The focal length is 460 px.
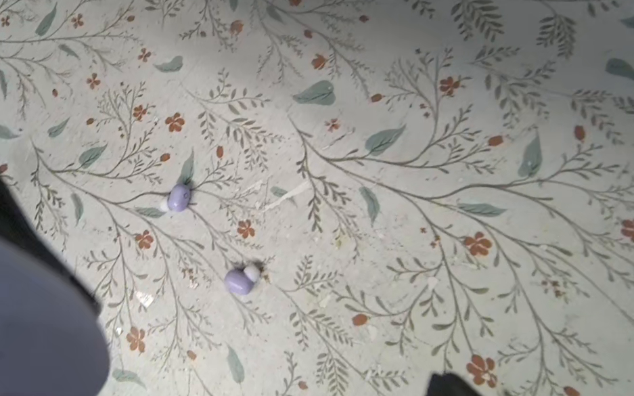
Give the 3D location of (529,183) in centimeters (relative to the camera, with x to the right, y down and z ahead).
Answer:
(13.9, -1.2, 34.6)

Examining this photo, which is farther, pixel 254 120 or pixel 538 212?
pixel 254 120

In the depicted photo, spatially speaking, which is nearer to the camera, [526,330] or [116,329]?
[526,330]

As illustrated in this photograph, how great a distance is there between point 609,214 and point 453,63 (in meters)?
0.134

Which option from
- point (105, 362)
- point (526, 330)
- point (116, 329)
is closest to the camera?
point (105, 362)

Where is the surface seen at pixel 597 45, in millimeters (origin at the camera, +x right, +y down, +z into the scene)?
(187, -100, 348)

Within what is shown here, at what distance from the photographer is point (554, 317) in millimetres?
339

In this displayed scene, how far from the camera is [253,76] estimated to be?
14.55 inches

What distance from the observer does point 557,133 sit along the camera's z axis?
346 millimetres

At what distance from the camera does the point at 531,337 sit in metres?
0.340

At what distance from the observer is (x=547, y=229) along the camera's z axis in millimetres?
343

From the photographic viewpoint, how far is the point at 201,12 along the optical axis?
378mm

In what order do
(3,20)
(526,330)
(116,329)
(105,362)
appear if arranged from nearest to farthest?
(105,362) < (526,330) < (116,329) < (3,20)

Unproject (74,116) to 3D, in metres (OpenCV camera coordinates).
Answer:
(-0.225, -0.069, 0.383)

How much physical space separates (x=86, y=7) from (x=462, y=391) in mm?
435

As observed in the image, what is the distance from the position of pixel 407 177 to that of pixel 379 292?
8.0cm

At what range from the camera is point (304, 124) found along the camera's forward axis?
1.189 feet

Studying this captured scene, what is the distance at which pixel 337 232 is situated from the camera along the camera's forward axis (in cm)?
35.5

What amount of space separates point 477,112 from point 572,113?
5.8 centimetres

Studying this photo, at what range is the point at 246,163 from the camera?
0.365 metres

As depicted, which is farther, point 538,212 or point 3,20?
point 3,20

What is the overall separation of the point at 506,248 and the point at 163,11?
0.324 m

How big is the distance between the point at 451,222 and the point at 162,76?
25.5 centimetres
